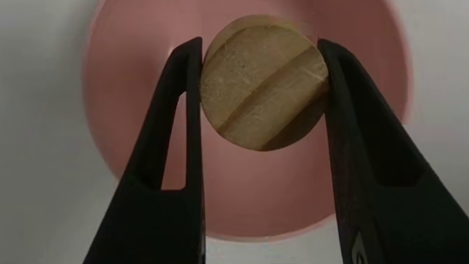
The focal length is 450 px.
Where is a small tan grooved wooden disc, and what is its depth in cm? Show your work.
Position in the image: (266, 74)
Opposite edges: (263, 15), (263, 150)
Apparent size = 150 - 15 = 135 px
Physical size: about 3.1 cm
Distance = focal length * physical size / apparent size = 450 * 3.1 / 135 = 10.3 cm
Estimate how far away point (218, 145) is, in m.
0.266
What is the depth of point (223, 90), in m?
0.103
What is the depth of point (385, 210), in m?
0.072
